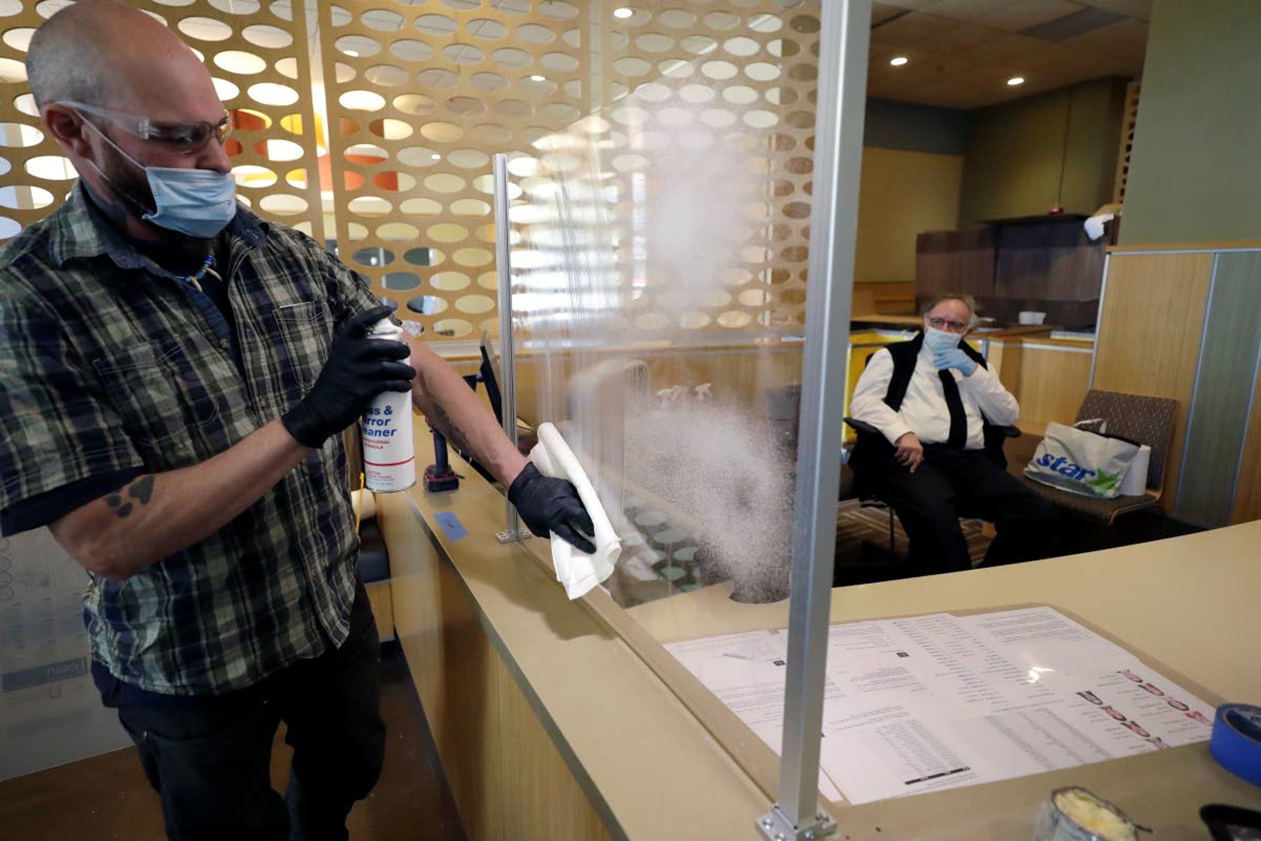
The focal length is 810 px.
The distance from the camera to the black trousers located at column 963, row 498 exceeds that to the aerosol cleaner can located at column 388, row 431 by 128 centimetres.
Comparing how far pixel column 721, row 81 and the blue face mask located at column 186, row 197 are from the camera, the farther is the blue face mask located at column 186, row 197.
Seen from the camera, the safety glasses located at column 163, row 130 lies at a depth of 91 centimetres.
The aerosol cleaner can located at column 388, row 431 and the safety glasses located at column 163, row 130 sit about 42 centimetres from each other.
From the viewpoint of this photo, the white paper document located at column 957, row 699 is 88 centimetres away.
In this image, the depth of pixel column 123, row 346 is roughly 87 centimetres.
